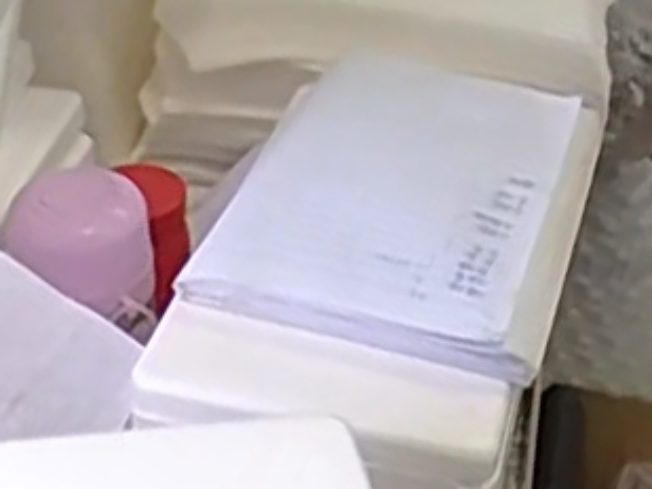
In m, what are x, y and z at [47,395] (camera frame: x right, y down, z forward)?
(-0.116, 0.063, 0.571)

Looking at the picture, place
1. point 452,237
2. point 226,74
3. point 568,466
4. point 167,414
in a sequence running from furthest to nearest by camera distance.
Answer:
1. point 568,466
2. point 226,74
3. point 452,237
4. point 167,414

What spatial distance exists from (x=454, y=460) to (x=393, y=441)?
0.079 ft

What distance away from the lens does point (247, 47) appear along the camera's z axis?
2.650 feet

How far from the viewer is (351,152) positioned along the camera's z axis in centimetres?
61.7

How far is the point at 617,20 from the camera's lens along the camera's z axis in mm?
1106

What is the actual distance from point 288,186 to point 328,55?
203 millimetres

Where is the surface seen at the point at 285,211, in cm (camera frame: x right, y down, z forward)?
(-1.7, -1.4, 58.4)

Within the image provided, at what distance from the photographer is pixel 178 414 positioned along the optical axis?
20.63 inches

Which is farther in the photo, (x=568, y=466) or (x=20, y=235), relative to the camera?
(x=568, y=466)

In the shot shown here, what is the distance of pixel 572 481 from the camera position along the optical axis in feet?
4.291

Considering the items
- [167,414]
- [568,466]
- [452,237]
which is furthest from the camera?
[568,466]

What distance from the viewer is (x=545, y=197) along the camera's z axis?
0.616 meters

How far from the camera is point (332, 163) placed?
611mm

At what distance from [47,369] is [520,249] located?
20.6cm

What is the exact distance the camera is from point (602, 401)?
4.219 feet

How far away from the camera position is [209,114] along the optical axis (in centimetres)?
83.7

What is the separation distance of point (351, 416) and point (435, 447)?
0.034m

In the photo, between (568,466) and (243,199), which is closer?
(243,199)

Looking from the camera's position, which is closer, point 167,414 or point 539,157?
point 167,414

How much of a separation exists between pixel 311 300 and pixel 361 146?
0.101 m

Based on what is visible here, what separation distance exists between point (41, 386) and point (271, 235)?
0.373 feet

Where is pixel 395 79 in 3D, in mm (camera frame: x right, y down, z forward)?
(35, -83, 673)
